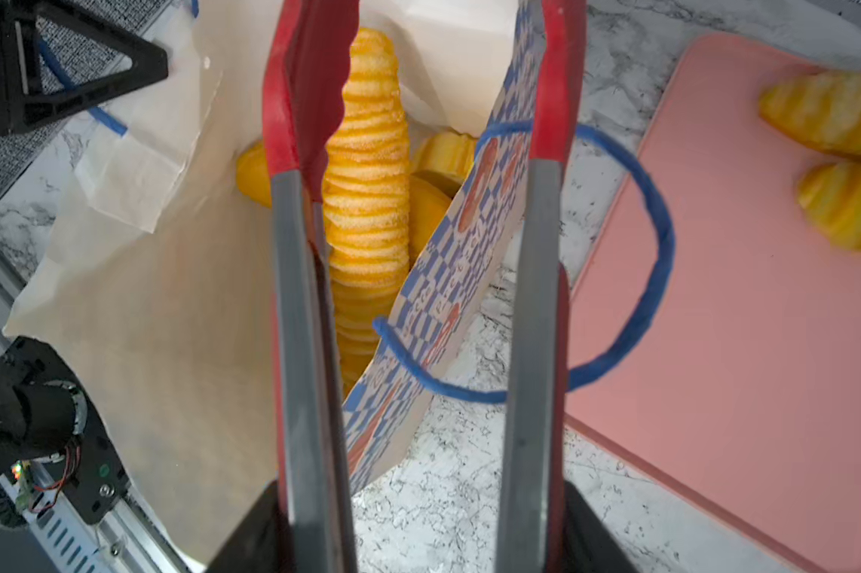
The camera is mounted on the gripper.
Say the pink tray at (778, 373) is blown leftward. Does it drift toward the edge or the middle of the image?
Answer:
the middle
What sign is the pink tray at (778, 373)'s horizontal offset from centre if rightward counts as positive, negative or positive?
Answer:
positive
